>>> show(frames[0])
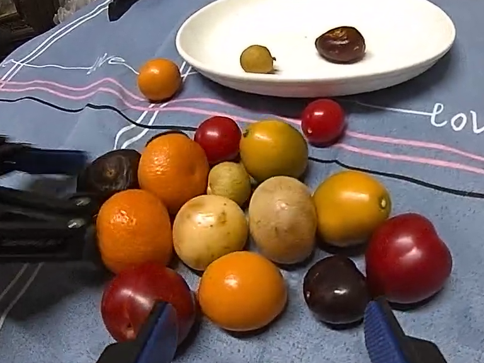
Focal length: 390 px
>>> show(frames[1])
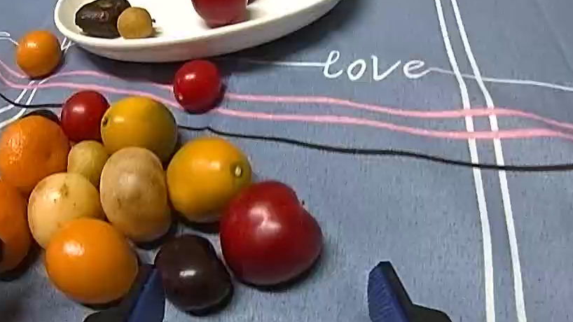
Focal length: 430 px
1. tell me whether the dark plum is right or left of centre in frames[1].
Left
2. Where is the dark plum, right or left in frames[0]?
Right
